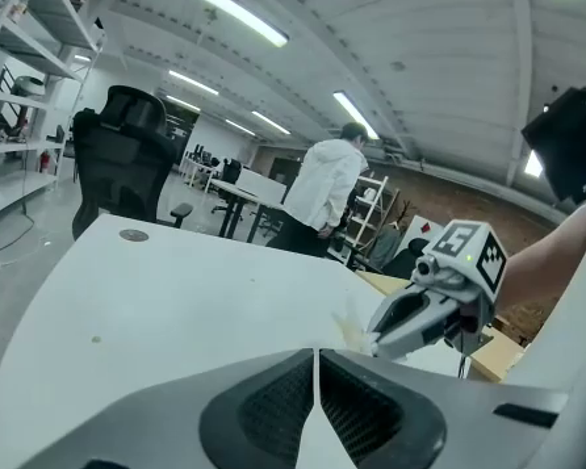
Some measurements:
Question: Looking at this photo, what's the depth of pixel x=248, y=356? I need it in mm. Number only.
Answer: 202

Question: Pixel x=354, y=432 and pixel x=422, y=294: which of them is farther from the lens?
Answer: pixel x=422, y=294

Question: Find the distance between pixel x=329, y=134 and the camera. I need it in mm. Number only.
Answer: 4746

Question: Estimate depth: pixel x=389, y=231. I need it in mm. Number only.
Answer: 3291

